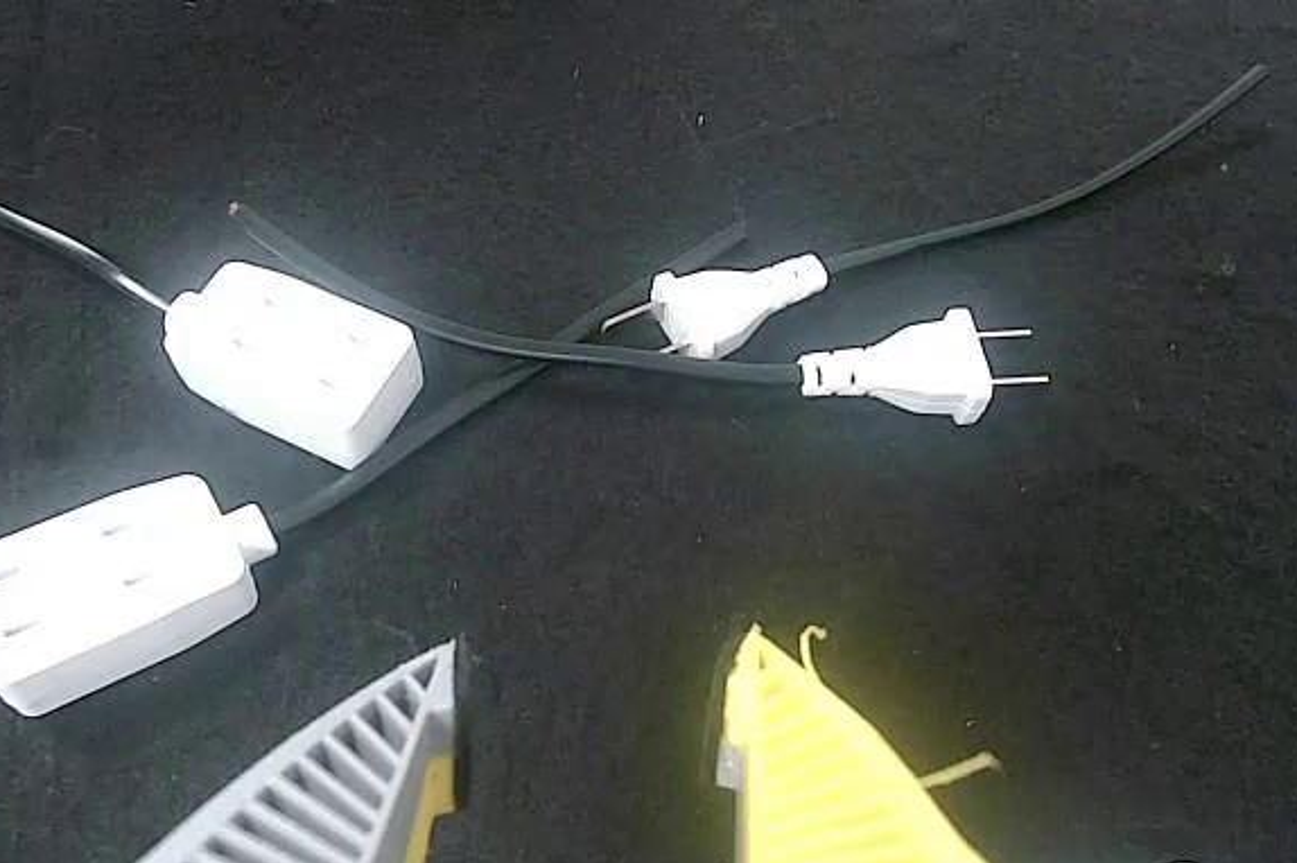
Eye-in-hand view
Operator: in the photo, does the corded white block located at (319,371) have to go down or up to get to the white plug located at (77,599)?
A) up
B) down
Robot: B
Operator: Is the corded white block located at (319,371) on the right-hand or left-hand side of the white plug in this picture?
A) right
B) left
Robot: A
Operator: Based on the image, is the corded white block located at (319,371) less than 50 millimetres across?
A) Yes
B) No
Robot: A
